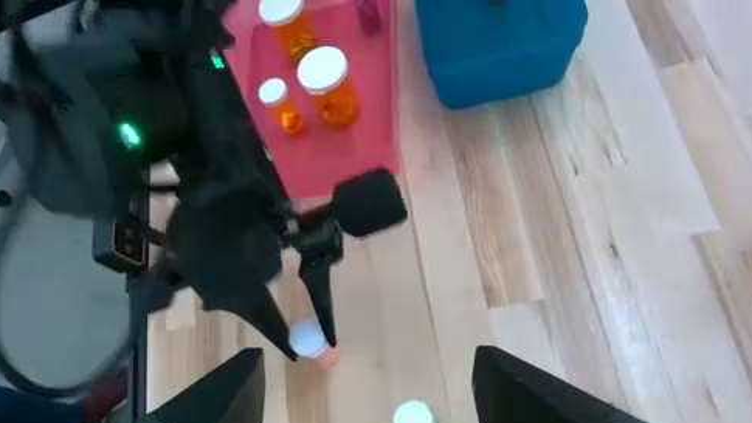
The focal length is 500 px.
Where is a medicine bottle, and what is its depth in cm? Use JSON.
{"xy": [323, 68], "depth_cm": 44.7}
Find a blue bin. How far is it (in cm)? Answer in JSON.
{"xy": [509, 31], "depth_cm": 47.8}
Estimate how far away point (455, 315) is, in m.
0.411
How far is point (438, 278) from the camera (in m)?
0.426
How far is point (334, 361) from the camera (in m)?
0.430
